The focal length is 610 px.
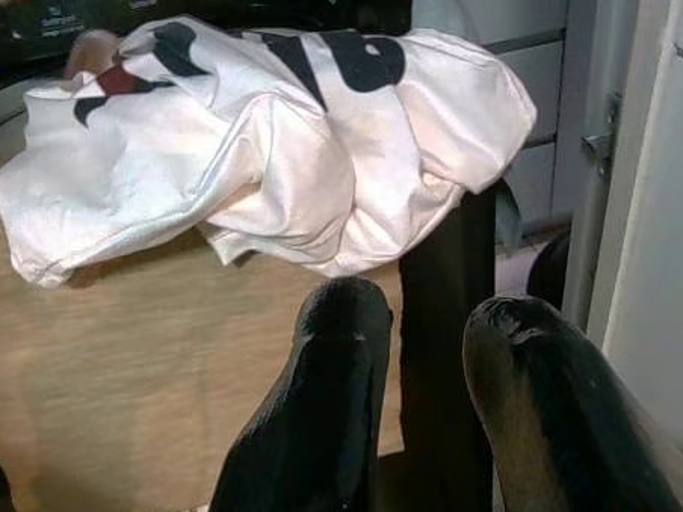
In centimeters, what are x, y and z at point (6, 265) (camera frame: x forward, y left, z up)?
(38.5, 20.4, -0.6)

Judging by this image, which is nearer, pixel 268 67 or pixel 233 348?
pixel 268 67

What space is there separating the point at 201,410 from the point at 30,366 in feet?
0.40

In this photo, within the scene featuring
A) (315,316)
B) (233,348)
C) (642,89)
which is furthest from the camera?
(233,348)

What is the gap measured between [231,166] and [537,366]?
10.83 inches

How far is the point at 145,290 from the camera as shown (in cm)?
40.8

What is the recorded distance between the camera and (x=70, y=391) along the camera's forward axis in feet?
1.45

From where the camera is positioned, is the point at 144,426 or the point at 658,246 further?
the point at 144,426

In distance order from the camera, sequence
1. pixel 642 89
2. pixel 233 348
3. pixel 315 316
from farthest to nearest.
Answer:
pixel 233 348 → pixel 642 89 → pixel 315 316

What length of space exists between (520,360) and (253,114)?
287 millimetres

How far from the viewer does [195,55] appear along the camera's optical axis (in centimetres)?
37.4

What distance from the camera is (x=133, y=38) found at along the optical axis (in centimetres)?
42.0

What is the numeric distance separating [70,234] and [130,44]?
0.14 m

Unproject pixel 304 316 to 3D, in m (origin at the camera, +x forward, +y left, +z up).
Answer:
(0.095, 0.006, -0.009)

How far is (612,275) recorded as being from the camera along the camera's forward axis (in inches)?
16.57

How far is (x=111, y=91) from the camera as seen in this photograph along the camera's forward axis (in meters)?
0.37

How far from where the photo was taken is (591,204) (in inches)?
16.61

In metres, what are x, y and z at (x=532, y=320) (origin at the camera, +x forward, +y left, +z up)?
(0.082, -0.027, -0.009)

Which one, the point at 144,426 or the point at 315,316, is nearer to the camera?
the point at 315,316

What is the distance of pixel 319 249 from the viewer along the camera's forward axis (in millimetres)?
356

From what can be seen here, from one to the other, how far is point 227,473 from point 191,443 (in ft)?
1.50

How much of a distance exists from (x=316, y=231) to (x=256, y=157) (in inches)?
2.05

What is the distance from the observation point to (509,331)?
83 millimetres
